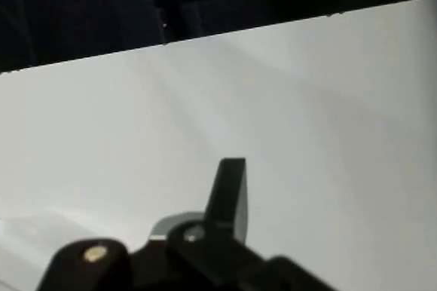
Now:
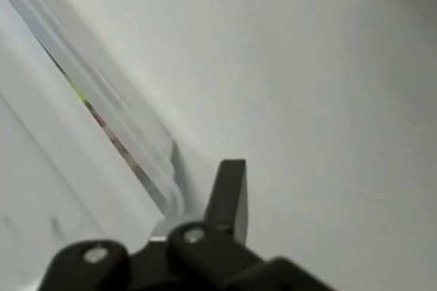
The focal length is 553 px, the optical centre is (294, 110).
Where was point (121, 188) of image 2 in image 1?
out of view
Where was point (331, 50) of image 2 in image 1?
out of view
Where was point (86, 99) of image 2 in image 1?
out of view
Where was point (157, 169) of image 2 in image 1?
out of view
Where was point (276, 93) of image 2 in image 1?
out of view
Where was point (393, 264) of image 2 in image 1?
out of view
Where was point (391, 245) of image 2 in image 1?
out of view
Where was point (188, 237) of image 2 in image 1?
on the gripper
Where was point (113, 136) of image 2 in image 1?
out of view
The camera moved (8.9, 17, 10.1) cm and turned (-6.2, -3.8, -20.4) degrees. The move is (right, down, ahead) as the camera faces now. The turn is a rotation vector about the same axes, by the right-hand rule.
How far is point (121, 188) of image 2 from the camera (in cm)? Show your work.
Match in image 1: out of view, so can't triangulate
Depth by eye: about 26.3 cm
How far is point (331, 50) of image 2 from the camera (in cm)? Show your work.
Match in image 1: out of view, so can't triangulate
Depth by eye: about 37.5 cm
